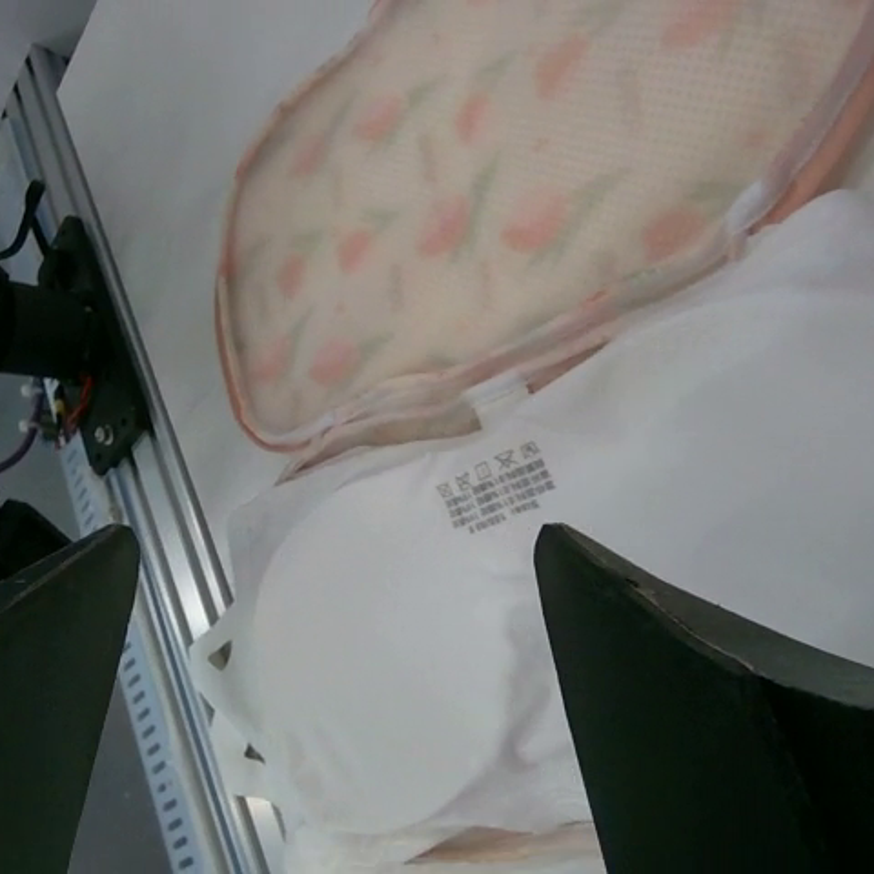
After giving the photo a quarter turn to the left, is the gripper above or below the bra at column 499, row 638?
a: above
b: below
b

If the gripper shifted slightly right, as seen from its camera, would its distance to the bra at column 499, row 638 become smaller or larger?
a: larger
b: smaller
b

